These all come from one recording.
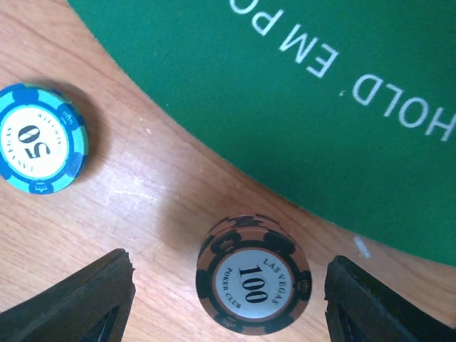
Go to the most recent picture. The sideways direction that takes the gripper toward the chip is left.
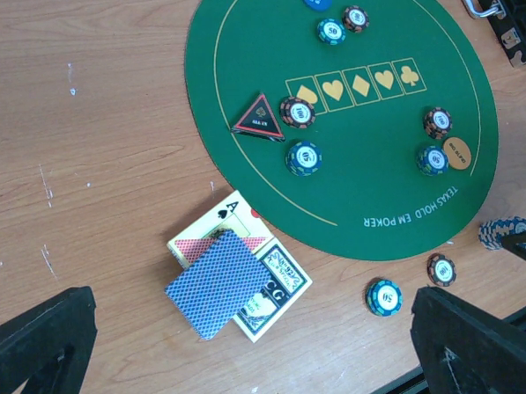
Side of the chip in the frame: right.
